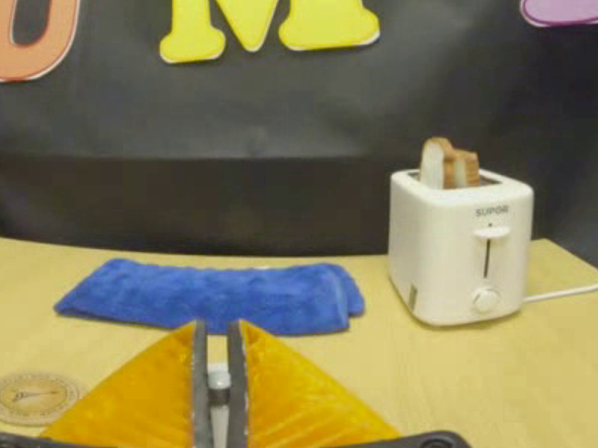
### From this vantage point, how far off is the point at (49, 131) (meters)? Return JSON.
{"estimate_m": 0.767}

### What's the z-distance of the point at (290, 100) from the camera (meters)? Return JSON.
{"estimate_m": 0.662}

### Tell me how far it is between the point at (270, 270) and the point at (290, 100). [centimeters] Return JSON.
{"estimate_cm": 26.6}

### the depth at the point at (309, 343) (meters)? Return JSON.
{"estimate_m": 0.475}

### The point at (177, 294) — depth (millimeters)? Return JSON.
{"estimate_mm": 570}

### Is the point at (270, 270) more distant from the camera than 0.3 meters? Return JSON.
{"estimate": true}

